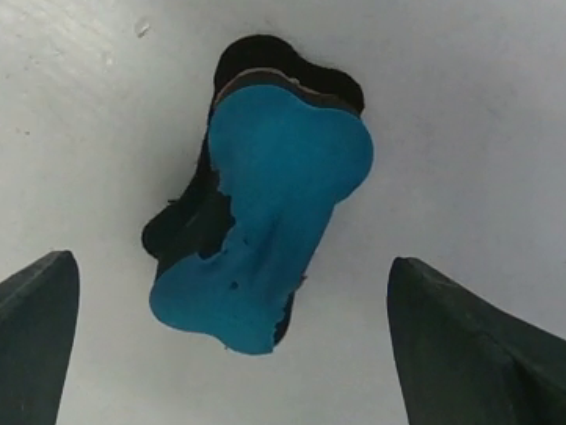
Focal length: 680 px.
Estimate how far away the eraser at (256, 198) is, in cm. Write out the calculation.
Actual size ≈ 7.4 cm
Edge pixels: (198, 332), (316, 64)
Apparent size = √((316 - 198)² + (332 - 64)²) = 293 px
Distance from the camera = focal length · actual size / apparent size = 680 · 7.4 / 293 = 17.2 cm
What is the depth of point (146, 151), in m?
0.180
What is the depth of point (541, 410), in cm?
7.3
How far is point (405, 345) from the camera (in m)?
0.132
